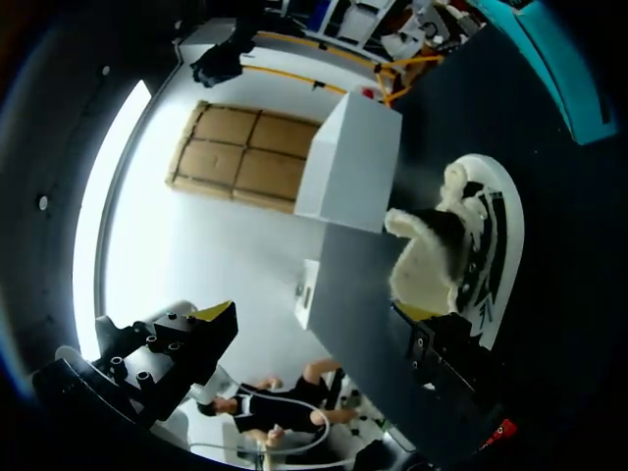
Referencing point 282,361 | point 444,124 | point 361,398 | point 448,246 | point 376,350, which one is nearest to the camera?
point 448,246

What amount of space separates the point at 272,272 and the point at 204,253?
1.823 ft

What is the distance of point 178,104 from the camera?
1438mm

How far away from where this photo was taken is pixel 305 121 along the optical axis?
156.7cm

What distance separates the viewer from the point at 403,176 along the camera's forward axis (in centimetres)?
38.0

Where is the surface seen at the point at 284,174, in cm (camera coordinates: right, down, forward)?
(-22.1, -43.9, 150.4)

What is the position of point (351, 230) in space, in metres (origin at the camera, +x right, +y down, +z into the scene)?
(0.106, -0.008, 0.576)

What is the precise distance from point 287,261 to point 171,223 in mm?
1013

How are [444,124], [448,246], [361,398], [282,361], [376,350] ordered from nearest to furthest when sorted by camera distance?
[448,246] < [444,124] < [376,350] < [361,398] < [282,361]

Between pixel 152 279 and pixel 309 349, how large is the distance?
1.472m

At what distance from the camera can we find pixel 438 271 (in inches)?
4.88

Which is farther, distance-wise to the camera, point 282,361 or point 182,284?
point 282,361

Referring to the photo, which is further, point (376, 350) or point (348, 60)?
point (348, 60)

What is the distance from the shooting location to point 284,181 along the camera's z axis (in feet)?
4.928

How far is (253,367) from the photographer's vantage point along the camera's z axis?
1.507m

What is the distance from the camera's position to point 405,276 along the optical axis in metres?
0.194

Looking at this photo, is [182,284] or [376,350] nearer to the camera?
[376,350]

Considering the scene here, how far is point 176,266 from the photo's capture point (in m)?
1.383

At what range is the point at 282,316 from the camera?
1.576 m

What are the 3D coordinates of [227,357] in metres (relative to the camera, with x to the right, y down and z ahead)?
(-0.744, 1.073, 1.449)

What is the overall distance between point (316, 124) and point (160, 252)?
5.499 feet

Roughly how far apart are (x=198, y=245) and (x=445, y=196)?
5.366 feet

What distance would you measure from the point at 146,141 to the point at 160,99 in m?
0.539
